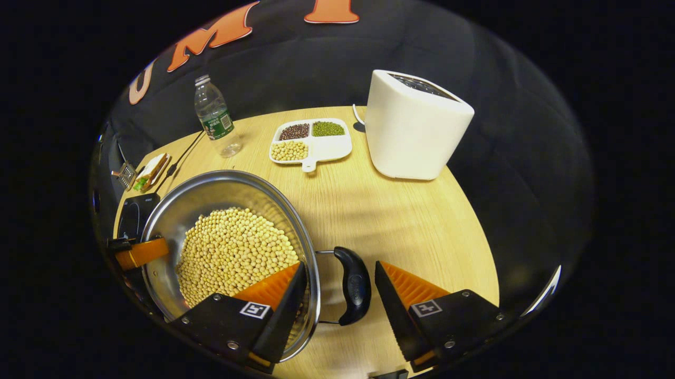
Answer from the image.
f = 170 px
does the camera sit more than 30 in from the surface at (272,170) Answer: No
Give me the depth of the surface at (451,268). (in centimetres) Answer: 16 cm
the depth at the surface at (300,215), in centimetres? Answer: 21 cm
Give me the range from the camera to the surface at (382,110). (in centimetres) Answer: 20 cm
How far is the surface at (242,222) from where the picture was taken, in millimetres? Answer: 186 mm
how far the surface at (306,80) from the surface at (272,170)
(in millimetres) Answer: 337 mm
